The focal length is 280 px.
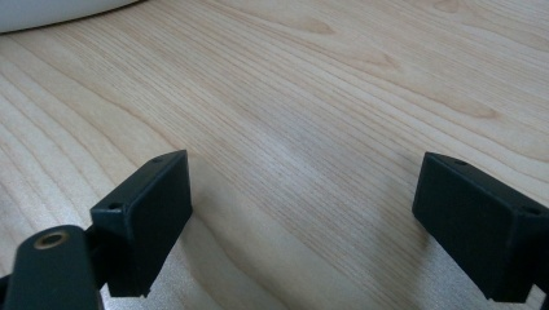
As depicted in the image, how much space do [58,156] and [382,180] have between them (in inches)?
5.06

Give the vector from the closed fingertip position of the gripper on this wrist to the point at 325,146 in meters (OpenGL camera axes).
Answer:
(0.012, 0.012, -0.002)

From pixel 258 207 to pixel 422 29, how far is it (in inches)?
5.03

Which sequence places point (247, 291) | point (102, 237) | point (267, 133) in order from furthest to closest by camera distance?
point (267, 133)
point (247, 291)
point (102, 237)

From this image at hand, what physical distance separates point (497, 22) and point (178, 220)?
0.18 metres

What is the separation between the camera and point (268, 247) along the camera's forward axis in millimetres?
96

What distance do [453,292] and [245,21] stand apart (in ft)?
0.49

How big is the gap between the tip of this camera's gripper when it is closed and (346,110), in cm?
3.7

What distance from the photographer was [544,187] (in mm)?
106

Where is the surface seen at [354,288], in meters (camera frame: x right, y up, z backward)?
(0.026, -0.043, -0.090)

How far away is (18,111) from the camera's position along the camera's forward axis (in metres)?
0.12

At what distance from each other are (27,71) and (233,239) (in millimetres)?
131

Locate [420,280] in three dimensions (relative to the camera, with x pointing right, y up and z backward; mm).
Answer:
(48, -41, -91)

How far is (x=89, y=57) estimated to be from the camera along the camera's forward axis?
0.454 feet

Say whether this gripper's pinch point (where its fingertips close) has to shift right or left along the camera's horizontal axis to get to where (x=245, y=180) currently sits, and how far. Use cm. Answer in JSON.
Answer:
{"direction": "left", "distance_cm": 2.0}

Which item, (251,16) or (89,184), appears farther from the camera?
(251,16)

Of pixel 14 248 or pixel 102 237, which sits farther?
pixel 14 248

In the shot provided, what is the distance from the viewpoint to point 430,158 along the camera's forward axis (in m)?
0.08

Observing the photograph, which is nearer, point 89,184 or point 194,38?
point 89,184

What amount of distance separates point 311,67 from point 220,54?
1.77 inches

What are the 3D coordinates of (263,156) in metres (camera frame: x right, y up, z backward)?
(-0.004, 0.000, -0.112)

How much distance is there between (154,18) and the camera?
152mm

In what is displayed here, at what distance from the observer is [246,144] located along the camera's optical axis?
0.12 m

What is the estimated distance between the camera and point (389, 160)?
11.1cm

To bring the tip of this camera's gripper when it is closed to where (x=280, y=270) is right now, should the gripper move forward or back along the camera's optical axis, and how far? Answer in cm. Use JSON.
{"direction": "back", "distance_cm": 2.0}

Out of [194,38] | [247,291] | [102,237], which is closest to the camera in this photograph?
[102,237]

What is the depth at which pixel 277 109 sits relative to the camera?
0.12 m
